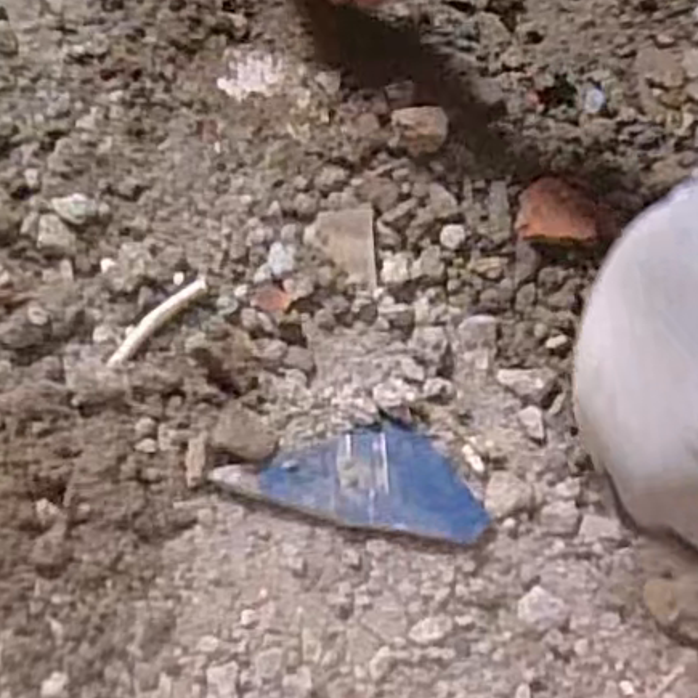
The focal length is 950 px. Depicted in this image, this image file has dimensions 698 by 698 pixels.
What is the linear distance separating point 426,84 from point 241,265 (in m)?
0.192

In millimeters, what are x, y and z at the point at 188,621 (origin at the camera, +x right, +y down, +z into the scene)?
(-80, 136, 515)

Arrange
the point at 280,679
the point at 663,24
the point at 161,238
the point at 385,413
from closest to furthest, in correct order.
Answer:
the point at 280,679, the point at 385,413, the point at 161,238, the point at 663,24

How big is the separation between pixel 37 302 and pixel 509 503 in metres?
0.295

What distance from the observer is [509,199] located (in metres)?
0.628

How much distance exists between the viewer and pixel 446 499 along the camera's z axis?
54.2 cm

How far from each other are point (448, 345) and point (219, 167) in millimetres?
202

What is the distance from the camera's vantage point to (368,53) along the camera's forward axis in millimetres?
667

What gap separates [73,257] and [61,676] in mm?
240

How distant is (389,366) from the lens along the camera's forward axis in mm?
583

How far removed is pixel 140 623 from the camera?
0.511m

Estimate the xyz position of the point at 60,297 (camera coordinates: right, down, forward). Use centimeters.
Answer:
(-16.9, -3.2, 57.4)

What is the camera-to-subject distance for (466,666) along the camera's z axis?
1.681 feet

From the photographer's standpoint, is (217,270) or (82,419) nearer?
(82,419)

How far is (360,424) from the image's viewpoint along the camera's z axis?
55.8 centimetres

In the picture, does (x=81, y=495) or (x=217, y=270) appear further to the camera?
(x=217, y=270)

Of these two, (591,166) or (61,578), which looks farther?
(591,166)

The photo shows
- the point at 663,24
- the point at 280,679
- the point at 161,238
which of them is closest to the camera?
the point at 280,679

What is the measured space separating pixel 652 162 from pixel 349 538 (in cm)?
33.4

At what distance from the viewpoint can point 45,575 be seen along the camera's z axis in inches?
20.29

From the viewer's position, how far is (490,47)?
2.260 ft

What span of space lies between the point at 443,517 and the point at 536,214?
204 millimetres

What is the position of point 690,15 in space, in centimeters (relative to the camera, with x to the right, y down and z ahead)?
(27.0, -26.2, 70.7)
